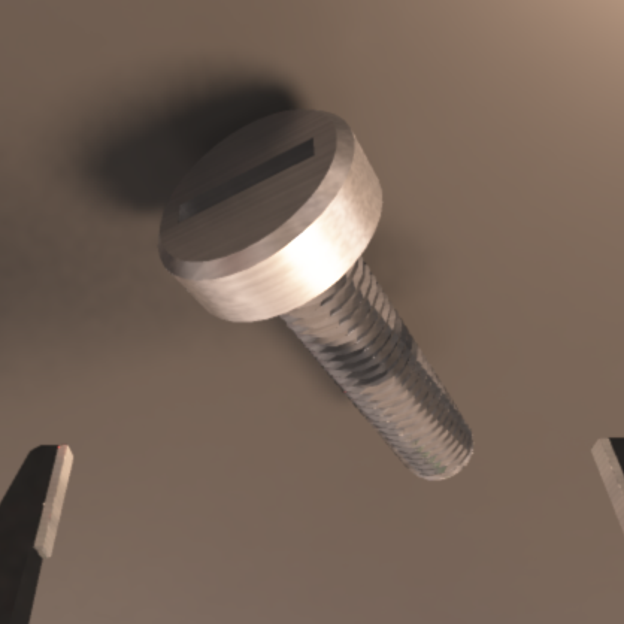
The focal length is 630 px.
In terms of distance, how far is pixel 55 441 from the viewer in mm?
193

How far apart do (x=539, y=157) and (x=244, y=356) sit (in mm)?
85

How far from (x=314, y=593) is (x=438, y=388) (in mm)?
200

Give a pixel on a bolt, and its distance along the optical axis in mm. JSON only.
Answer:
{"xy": [299, 259], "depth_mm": 93}

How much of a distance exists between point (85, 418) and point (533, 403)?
0.440 ft

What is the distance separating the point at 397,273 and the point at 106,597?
0.246 m

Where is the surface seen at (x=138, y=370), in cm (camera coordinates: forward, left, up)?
(16.9, 4.8, -1.6)

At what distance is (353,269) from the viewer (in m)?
0.116

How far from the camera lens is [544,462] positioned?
216 millimetres

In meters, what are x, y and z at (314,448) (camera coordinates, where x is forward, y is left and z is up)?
(0.203, -0.001, -0.045)

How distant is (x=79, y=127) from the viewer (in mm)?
115

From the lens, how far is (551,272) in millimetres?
149

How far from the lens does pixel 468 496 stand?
0.762ft

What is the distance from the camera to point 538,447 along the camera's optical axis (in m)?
0.208

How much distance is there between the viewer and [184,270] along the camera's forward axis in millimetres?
98
